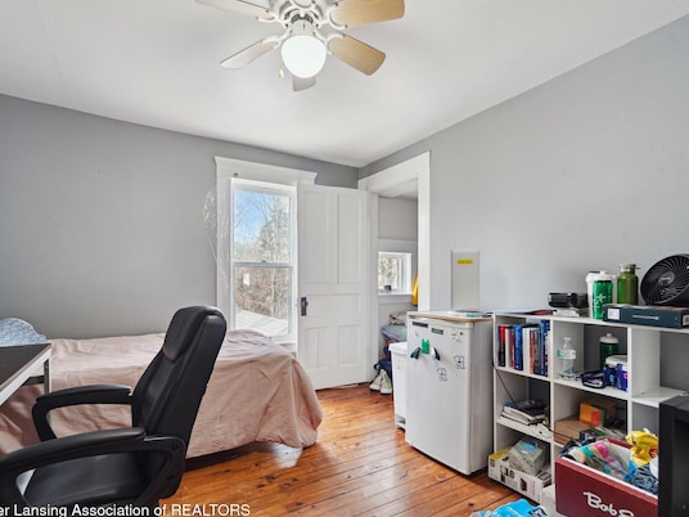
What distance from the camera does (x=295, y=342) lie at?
3.68 meters

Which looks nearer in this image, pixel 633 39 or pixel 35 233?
pixel 633 39

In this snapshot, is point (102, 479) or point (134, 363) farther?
point (134, 363)

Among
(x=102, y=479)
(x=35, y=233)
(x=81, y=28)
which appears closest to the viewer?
(x=102, y=479)

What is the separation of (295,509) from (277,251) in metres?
2.39

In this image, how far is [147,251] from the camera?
3020mm

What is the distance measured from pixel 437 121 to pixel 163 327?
2968mm

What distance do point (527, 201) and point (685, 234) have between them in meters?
0.84

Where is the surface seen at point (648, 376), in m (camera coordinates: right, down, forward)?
(1.41, 0.55, 1.69)

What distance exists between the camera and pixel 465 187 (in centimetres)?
290

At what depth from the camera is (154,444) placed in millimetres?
1002

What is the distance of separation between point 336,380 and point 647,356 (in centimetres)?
264

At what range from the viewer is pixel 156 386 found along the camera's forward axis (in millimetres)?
1298

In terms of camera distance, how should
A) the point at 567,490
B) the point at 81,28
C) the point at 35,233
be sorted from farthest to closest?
the point at 35,233, the point at 81,28, the point at 567,490

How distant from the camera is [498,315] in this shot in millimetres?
2160

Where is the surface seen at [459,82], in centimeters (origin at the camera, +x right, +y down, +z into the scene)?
(76, -117, 239)

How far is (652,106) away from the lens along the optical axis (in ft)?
6.19

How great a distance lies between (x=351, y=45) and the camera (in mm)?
1676

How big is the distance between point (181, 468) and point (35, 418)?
0.71 m

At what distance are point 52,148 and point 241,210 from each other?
156 cm

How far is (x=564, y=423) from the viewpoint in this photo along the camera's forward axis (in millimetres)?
1872

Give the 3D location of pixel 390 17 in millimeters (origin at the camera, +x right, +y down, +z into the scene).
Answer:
(186, -1005, 1480)

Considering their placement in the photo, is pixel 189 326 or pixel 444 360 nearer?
pixel 189 326
